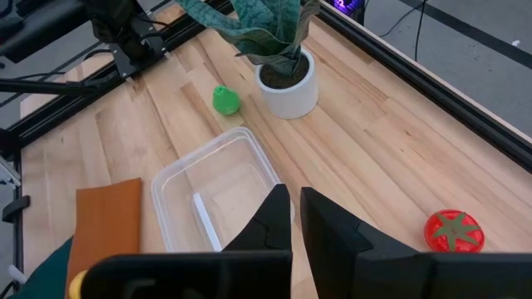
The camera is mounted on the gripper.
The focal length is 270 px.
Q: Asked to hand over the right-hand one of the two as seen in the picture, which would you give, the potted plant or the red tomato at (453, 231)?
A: the red tomato
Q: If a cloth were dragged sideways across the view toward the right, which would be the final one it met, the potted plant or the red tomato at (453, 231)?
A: the red tomato
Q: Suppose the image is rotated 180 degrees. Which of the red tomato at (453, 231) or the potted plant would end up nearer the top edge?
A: the red tomato
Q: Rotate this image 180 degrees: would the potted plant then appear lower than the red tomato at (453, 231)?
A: yes
